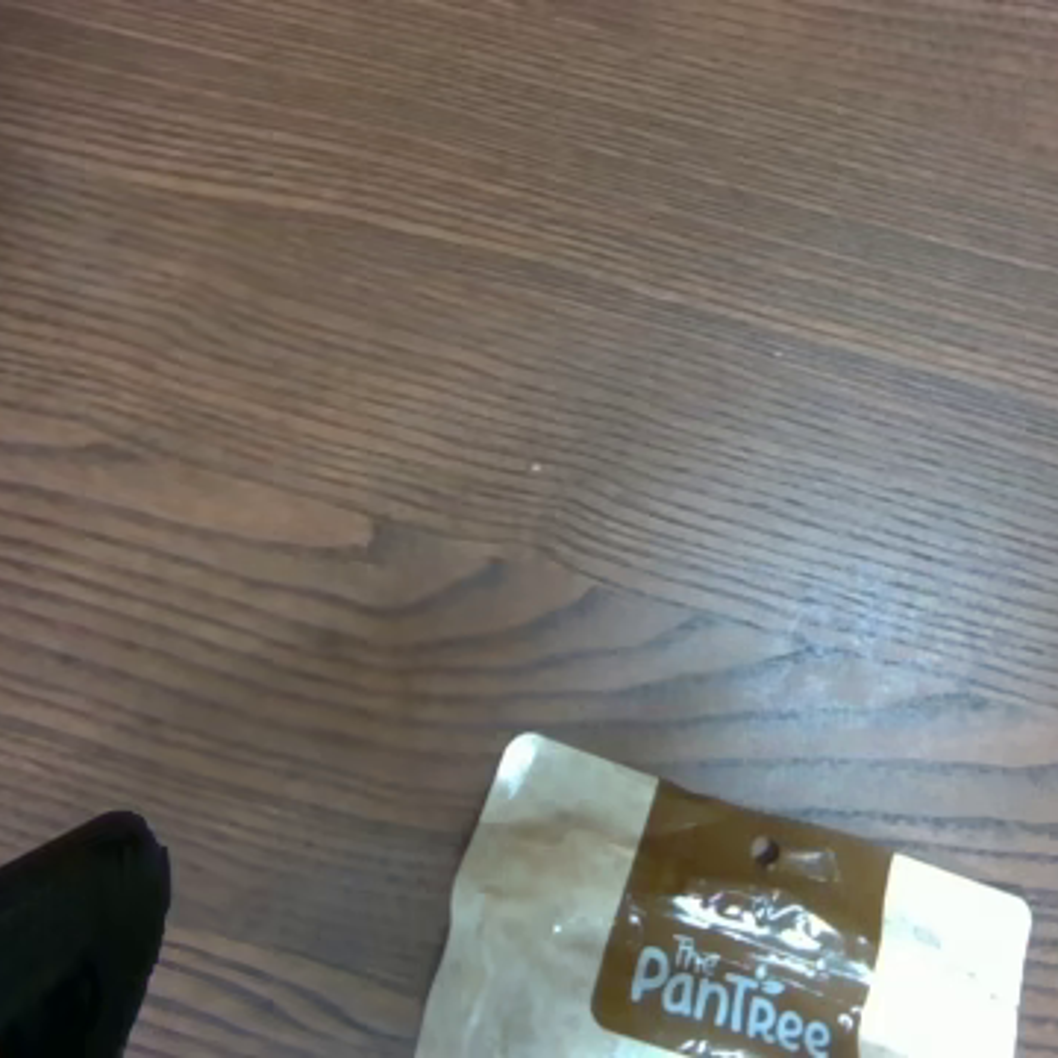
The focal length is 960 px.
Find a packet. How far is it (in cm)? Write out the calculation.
Pixel: (686, 924)
Endpoints: (454, 896), (1009, 896)
Apparent size = 1009 - 454 = 555 px
Physical size ≈ 15.5 cm
Depth = focal length · physical size / apparent size = 960 · 15.5 / 555 = 26.8 cm
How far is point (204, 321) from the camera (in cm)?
28.6
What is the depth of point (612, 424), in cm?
28.7
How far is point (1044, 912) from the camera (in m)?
0.27
